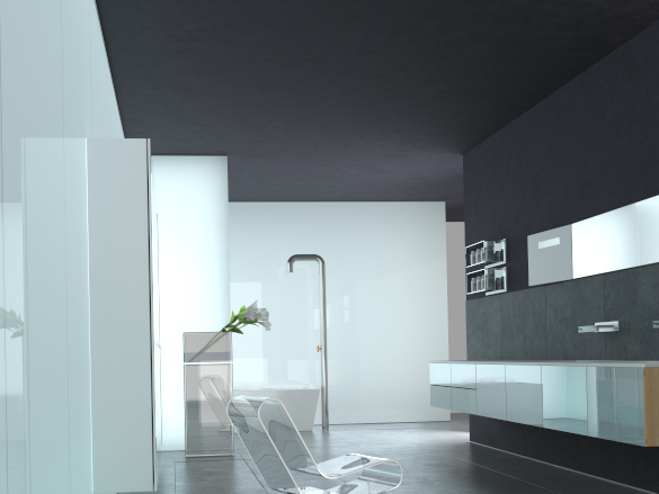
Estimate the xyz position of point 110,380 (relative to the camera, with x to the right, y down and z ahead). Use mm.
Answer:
(-1360, 832, 6128)

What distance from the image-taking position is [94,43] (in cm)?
720

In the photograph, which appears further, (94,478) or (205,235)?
(205,235)

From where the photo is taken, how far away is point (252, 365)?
16522 millimetres

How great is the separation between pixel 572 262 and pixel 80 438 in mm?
5777

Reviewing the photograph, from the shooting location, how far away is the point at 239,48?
860cm

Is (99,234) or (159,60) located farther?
(159,60)

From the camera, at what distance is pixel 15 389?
316 cm

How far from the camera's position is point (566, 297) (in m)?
9.90

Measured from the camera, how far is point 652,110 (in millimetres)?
8261

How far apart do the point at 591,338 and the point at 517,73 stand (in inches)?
101

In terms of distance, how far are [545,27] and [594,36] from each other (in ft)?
1.75

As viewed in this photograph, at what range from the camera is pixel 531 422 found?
28.7ft

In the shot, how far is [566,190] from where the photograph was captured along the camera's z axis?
32.8ft

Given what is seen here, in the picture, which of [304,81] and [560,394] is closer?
[560,394]

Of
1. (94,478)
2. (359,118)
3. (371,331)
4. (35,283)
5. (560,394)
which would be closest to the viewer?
(35,283)

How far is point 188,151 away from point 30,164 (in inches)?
357

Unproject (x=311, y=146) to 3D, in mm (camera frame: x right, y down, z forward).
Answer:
(-229, -1241, 12625)

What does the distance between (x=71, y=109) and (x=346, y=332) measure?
1179 centimetres

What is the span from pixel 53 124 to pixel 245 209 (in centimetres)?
1231

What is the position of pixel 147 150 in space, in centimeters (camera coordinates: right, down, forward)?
(-116, -61, 640)

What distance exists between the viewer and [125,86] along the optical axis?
9626mm

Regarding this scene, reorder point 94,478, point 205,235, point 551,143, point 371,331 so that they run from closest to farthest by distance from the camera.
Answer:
point 94,478 → point 551,143 → point 205,235 → point 371,331
